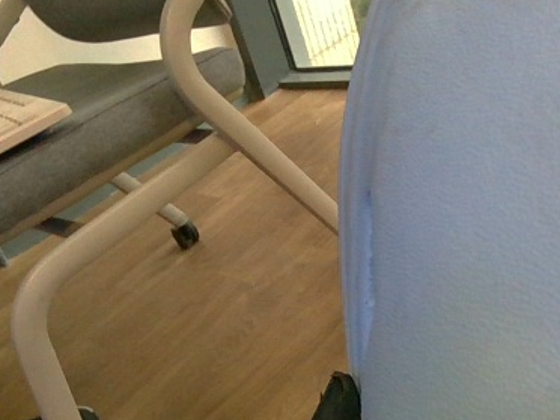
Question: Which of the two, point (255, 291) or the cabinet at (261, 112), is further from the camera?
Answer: I can't answer that: there isn't a cabinet in the photo.

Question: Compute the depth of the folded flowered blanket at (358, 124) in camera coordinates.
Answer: This image doesn't seem to have a folded flowered blanket in it.

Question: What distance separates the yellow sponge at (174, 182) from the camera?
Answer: I can't see the yellow sponge here.

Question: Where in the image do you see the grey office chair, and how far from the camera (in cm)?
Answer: (56, 151), 59.3 cm

